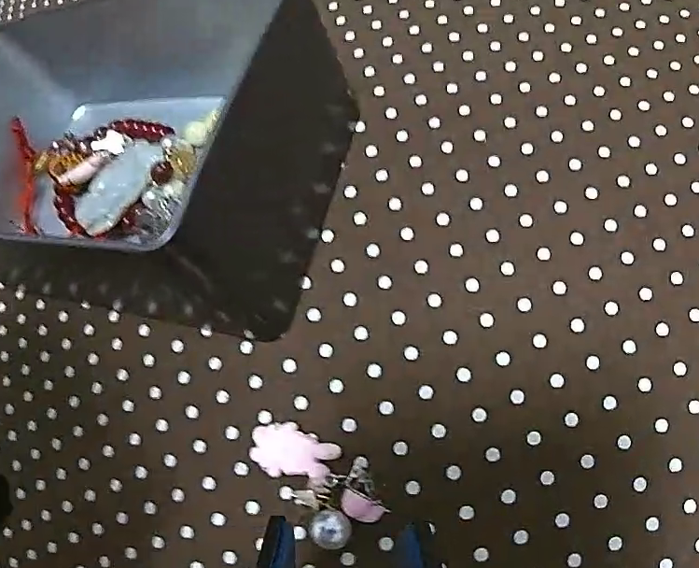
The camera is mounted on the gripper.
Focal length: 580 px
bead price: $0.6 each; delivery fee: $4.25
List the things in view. Dark box, beaded jewellery, pink charm, polka-dot cloth, gripper tips
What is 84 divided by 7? 84 divided by 7 is 12.
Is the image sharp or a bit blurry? A bit blurry
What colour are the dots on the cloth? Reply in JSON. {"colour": "white"}
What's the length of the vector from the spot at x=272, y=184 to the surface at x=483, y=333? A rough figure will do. ~7 cm
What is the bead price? $0.6 each
